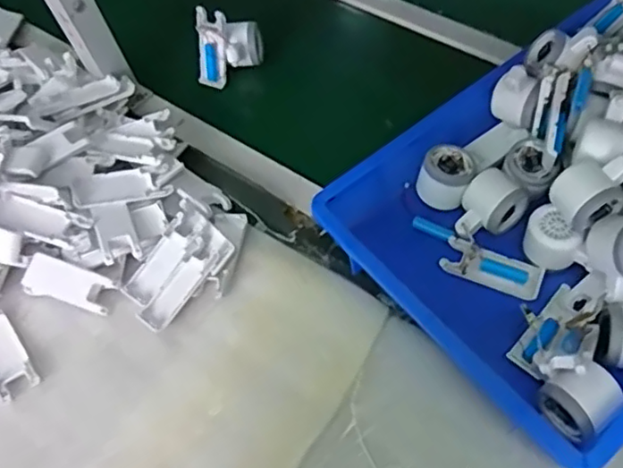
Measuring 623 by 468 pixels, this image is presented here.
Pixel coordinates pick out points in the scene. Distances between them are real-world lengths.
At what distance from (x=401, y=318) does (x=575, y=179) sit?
22.4 cm

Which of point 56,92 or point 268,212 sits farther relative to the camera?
point 56,92

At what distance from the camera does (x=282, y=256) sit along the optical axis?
0.67 metres

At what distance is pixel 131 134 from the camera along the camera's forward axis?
76.7cm

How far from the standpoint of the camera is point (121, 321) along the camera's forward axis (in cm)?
67.2

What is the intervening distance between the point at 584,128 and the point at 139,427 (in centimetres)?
53.0

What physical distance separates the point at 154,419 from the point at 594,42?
1.990ft

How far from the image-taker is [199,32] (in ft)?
2.69

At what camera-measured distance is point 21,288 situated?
0.70m

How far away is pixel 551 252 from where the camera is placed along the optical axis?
2.002 feet

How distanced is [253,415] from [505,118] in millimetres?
428

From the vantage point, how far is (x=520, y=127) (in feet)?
2.26

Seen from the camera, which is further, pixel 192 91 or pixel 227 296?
pixel 192 91

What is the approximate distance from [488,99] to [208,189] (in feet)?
1.13

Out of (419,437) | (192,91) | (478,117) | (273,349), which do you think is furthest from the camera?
(192,91)

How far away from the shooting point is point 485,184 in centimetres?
67.1

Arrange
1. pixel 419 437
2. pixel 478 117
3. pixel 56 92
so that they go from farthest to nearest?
pixel 56 92 > pixel 478 117 > pixel 419 437

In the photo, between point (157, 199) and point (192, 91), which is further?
point (192, 91)

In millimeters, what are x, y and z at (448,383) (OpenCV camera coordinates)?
(132, 144, 586)

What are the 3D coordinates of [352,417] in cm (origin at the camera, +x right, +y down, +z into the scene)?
(3.9, 17.2, 58.2)

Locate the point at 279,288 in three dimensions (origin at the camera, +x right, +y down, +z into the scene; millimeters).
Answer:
(-33, 57, 654)

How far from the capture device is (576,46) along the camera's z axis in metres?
0.66

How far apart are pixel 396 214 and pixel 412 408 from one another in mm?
213
